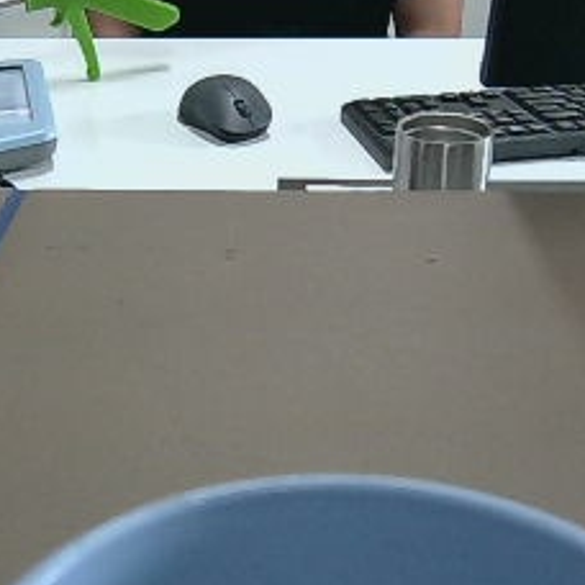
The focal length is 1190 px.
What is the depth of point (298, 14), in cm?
148.2
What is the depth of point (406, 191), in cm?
69.6
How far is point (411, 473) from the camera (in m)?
0.43
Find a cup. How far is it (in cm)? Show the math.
Position in the image: (440, 147)
Edges: (393, 149), (490, 152)
Span in the image = √((490 − 393)² + (152 − 149)²) = 97 px
Real span ≈ 5.6 cm
Distance from the camera = focal length × real span / span in the image = 1190 × 5.6 / 97 = 68.7 cm
